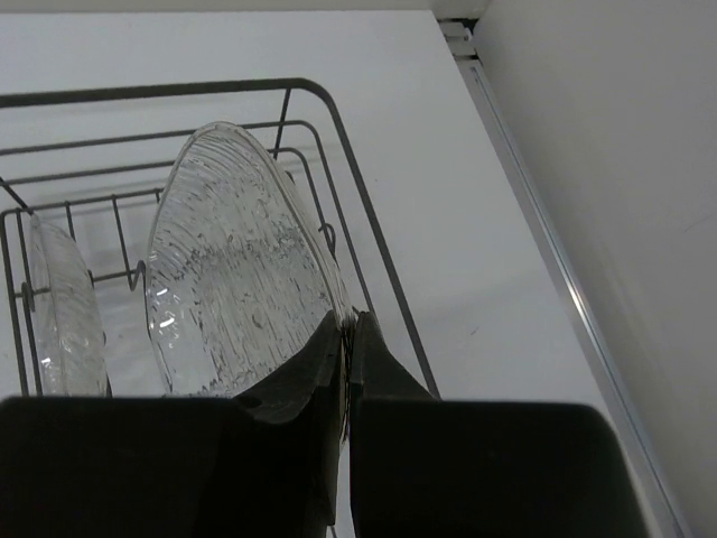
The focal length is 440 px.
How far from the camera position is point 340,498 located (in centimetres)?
6.2

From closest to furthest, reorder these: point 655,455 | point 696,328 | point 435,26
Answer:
point 696,328, point 655,455, point 435,26

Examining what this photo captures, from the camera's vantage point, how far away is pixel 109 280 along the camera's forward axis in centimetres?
32.4

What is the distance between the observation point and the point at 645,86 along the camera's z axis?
404 millimetres

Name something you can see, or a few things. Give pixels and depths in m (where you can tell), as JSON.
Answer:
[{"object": "dish rack", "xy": [336, 146]}, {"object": "metal rail", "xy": [538, 213], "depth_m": 0.505}, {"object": "clear plate", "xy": [241, 280]}]

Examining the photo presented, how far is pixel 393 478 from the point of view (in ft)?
0.098

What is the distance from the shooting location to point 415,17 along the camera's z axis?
516mm

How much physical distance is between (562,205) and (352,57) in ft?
0.958

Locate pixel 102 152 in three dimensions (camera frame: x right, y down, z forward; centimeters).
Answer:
(-21.6, -9.2, 35.4)

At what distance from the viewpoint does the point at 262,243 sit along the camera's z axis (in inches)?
7.28

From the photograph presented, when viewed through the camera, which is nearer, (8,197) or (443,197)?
(8,197)

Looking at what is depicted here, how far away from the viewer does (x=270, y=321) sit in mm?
186

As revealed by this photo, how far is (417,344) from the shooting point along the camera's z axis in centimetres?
27.1

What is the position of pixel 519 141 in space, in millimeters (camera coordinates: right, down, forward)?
(184, -151, 533)

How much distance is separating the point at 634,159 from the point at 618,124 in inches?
1.53

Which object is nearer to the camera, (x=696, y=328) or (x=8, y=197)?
(x=8, y=197)

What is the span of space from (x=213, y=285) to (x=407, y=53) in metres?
0.398

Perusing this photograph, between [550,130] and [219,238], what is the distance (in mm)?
445
